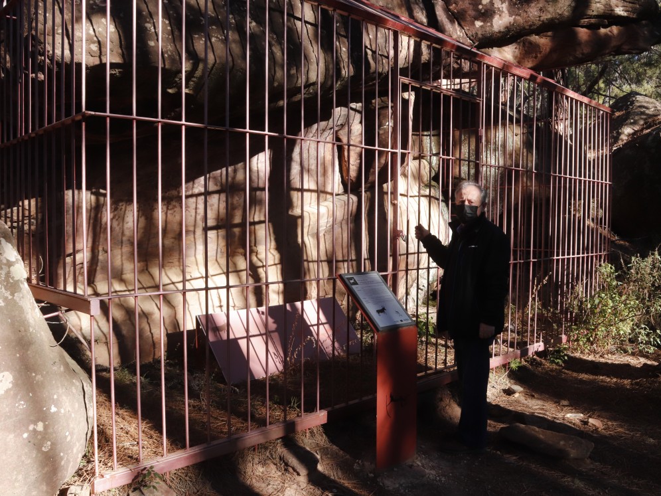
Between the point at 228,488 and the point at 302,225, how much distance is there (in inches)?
68.7

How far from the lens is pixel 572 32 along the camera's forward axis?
865 cm

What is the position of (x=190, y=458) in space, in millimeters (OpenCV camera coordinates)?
(-836, 1258, 3450)

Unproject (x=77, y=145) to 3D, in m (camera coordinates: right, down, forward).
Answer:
(-2.22, -0.90, 5.04)

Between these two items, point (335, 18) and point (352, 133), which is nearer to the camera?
point (335, 18)

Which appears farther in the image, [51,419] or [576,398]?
[576,398]

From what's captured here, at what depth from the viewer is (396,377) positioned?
3.83 m

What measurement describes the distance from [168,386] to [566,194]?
203 inches

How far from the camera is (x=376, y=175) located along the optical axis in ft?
15.6

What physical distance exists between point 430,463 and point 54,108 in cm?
344

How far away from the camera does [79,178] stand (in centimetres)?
527

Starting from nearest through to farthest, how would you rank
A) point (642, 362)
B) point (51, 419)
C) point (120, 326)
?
point (51, 419), point (120, 326), point (642, 362)

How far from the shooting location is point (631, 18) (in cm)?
878

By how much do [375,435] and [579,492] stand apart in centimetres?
138

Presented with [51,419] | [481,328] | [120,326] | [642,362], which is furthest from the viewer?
[642,362]

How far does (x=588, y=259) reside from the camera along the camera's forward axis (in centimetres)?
775

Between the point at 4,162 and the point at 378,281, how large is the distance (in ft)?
9.79

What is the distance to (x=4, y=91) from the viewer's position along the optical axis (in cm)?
426

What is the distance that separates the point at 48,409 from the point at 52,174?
1629mm

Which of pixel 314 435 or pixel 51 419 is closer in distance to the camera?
pixel 51 419

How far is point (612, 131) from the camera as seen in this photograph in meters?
13.4

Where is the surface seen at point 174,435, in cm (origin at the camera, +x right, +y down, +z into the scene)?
(-104, 126, 387)

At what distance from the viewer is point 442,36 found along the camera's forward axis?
513 centimetres
